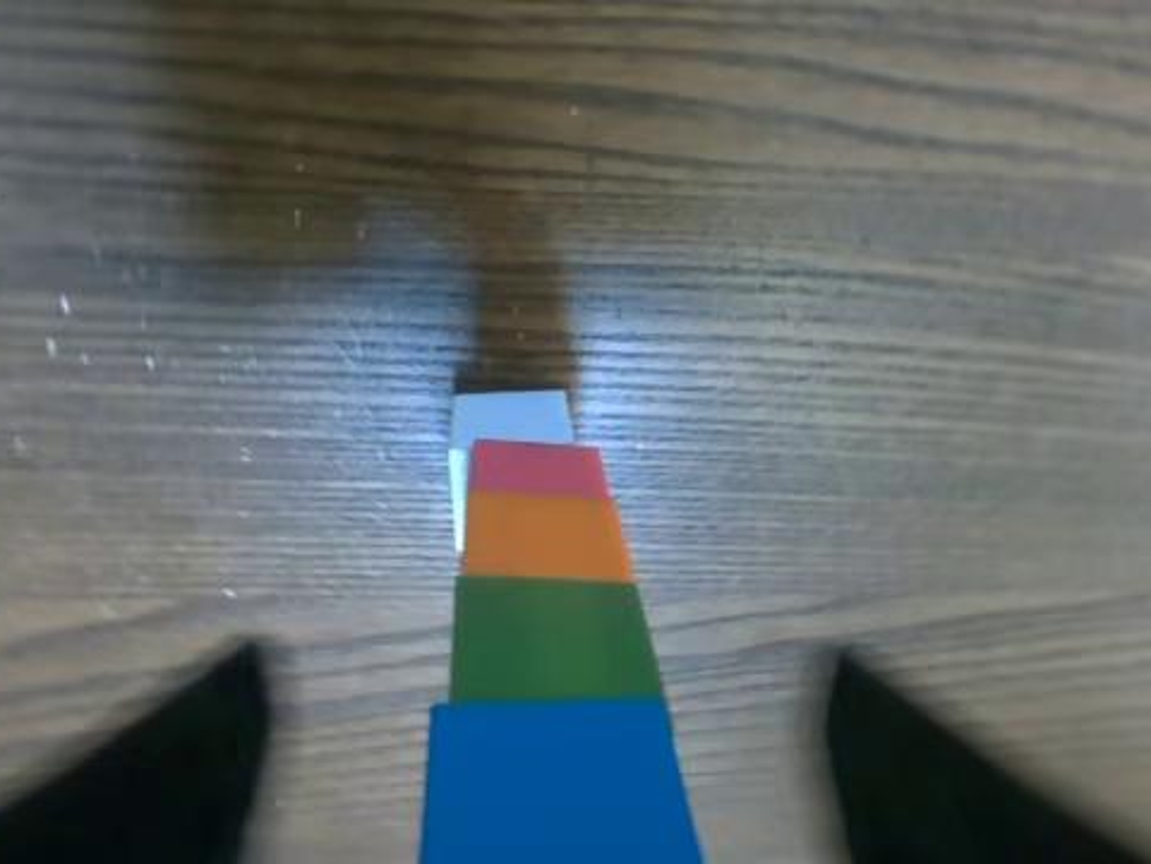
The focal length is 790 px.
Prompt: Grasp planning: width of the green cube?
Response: I'd estimate 2.3 centimetres.

